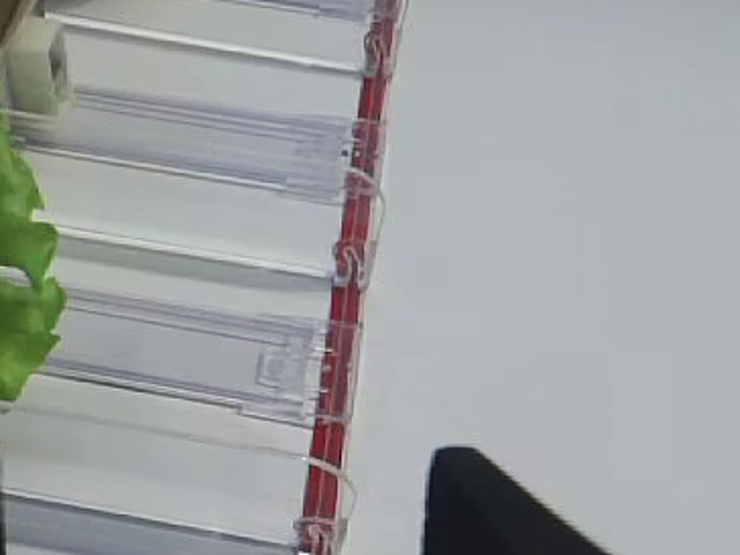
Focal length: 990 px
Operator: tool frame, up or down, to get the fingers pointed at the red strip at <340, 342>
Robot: down
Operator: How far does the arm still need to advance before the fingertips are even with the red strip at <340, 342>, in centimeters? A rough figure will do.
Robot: 21
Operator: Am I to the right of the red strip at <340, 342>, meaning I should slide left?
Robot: nope
